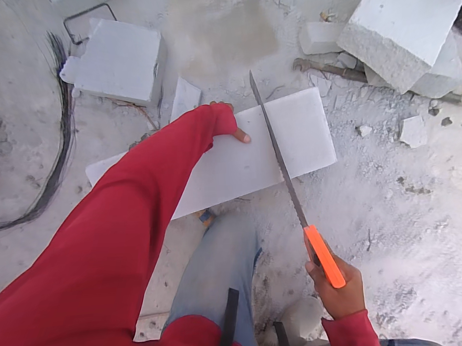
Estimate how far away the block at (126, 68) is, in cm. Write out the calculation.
Edges: (81, 56), (163, 76)
Real size ≈ 24.7 cm
Apparent size = √((163 − 81)² + (76 − 56)²) = 84 px
Focal length ≈ 220 px
Depth = focal length × real size ÷ apparent size = 220 × 24.7 ÷ 84 = 64.7 cm
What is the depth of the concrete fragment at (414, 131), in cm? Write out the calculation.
Edges: (413, 116), (413, 148)
Real size ≈ 9.7 cm
Apparent size = 148 − 116 = 32 px
Depth = focal length × real size ÷ apparent size = 220 × 9.7 ÷ 32 = 66.7 cm
